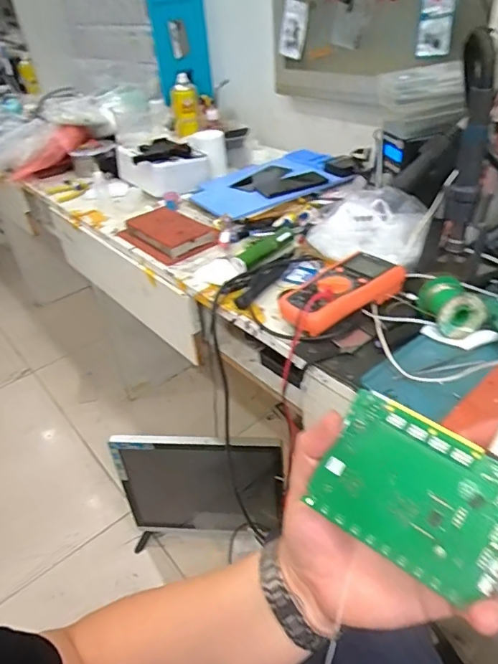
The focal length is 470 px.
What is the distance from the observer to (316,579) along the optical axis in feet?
0.98

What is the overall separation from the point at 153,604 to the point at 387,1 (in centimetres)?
118.3

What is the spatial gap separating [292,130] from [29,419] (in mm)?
1394

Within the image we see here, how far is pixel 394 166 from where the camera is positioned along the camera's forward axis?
908mm

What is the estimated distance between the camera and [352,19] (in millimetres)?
1062

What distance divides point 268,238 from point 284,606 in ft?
2.14

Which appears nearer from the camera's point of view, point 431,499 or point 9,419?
point 431,499

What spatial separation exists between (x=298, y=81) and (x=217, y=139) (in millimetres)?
296

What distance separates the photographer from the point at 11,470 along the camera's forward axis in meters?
1.64

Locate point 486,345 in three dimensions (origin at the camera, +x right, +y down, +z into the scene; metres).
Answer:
(0.300, 0.017, 0.593)

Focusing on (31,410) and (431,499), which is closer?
(431,499)

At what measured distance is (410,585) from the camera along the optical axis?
0.28 metres

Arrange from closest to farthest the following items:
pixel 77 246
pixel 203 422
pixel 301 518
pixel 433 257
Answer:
pixel 301 518 → pixel 433 257 → pixel 77 246 → pixel 203 422

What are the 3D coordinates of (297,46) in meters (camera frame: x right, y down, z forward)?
(0.125, -0.739, 1.211)

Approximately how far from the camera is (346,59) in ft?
3.72

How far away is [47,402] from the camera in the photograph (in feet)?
6.02

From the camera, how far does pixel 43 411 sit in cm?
180.1

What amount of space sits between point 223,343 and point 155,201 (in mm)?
424

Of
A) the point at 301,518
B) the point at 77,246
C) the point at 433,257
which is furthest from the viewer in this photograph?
the point at 77,246

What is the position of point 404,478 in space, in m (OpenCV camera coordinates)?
(0.092, 0.087, 0.279)

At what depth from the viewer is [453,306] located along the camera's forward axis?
592 mm

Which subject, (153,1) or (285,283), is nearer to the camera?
(285,283)

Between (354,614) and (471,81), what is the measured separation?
624mm
